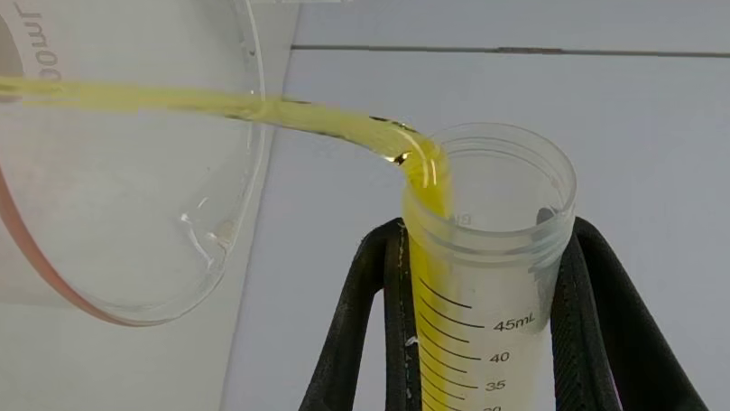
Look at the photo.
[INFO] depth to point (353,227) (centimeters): 39.1
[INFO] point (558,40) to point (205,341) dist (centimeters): 30.9
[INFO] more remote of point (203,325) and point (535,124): point (535,124)
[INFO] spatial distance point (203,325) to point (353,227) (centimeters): 11.2
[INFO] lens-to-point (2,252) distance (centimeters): 21.0
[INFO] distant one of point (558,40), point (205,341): point (558,40)
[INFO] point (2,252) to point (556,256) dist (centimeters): 19.2
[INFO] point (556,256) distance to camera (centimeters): 9.3
